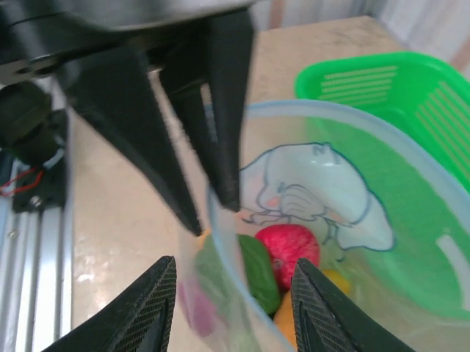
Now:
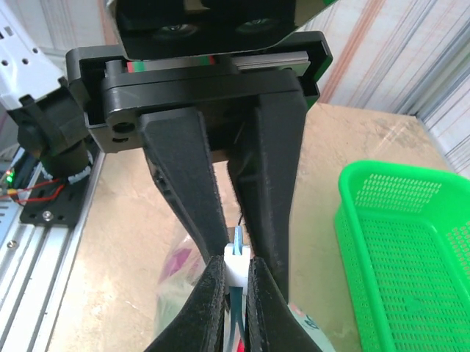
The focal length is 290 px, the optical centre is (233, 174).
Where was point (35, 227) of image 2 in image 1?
[30, 214]
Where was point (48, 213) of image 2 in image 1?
[36, 197]
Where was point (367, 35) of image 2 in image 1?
out of view
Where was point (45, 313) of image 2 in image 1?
[62, 280]
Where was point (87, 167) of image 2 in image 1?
[59, 150]
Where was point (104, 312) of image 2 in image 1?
[113, 264]
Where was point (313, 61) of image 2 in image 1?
moved
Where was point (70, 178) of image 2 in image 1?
[46, 163]
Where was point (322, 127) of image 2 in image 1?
[277, 52]
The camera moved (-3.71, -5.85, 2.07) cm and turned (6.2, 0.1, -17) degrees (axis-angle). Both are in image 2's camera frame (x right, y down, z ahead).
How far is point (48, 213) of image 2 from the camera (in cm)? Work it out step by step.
Same point in image 1: (36, 197)
Lens distortion: small
With the camera's turn undone = (36, 197) rotated by (-6.2, -0.1, 17) degrees = (32, 169)
Disparity in y = 169 - 213 = -44 px
Pixels from centre = 169 - 174 = -5 px
Depth = (focal length * move down - pixels from centre * move ahead) / disparity = (290 * (-5.85) - (-5) * 2.07) / (-44) = (-1696.5 - (-10.35)) / (-44) = -1686.15 / (-44) = 38.3 cm
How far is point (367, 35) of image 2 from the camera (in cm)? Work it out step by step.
Same point in image 1: out of view, so can't triangulate
Estimated depth ≈ 62.6 cm
